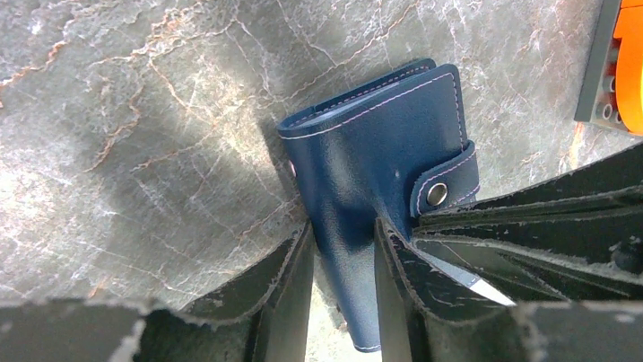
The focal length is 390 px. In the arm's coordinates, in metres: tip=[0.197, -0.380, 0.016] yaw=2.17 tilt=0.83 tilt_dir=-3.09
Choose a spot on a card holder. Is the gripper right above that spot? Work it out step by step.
Card holder: at (381, 149)
Spot straight below the gripper: (341, 228)
Gap right in the picture ≈ 0.011 m
Gap up in the picture ≈ 0.030 m
Picture right, in the arm's axes = (cos(yaw), sin(yaw)) = (cos(2.17), sin(2.17)) = (-0.564, 0.826)
Picture up, in the arm's axes = (-sin(yaw), cos(yaw)) = (-0.826, -0.564)
Move = gap right * picture right + gap up * picture up = 0.011 * (-0.564, 0.826) + 0.030 * (-0.826, -0.564) = (-0.031, -0.008) m
New position = tip + move = (0.197, -0.380) + (-0.031, -0.008) = (0.166, -0.388) m
Length of the move = sqrt((-0.031)^2 + (-0.008)^2) = 0.032 m
Lined up (within 0.02 m)? 0.032 >= 0.02, so no
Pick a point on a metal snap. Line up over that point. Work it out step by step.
Metal snap: at (437, 192)
Spot straight below the gripper: (341, 228)
Gap right in the picture ≈ 0.038 m
Gap up in the picture ≈ 0.011 m
Picture right, in the arm's axes = (cos(yaw), sin(yaw)) = (cos(2.17), sin(2.17)) = (-0.564, 0.826)
Picture up, in the arm's axes = (-sin(yaw), cos(yaw)) = (-0.826, -0.564)
Move = gap right * picture right + gap up * picture up = 0.038 * (-0.564, 0.826) + 0.011 * (-0.826, -0.564) = (-0.031, 0.025) m
New position = tip + move = (0.197, -0.380) + (-0.031, 0.025) = (0.166, -0.355) m
Length of the move = sqrt((-0.031)^2 + 0.025^2) = 0.040 m
Lined up to begin with (within 0.02 m)? 0.040 >= 0.02, so no
